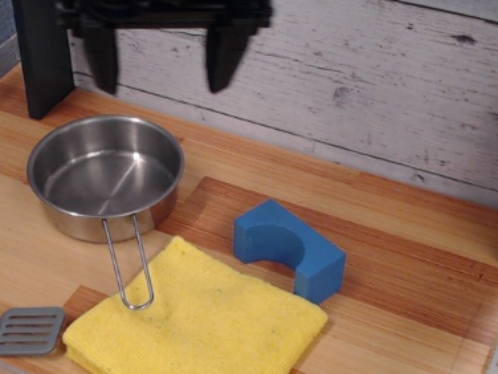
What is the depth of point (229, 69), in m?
0.400
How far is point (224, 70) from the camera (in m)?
0.400
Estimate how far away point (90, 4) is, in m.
0.365
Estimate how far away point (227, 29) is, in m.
0.374
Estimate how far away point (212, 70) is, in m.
0.410
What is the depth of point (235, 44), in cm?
38.3
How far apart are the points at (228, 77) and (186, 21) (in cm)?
3.9
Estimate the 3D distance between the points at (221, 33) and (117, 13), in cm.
5.0
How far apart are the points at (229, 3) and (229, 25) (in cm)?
1.2
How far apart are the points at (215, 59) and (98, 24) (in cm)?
6.5
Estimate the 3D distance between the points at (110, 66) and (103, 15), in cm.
3.0
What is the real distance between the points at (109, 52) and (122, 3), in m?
0.023
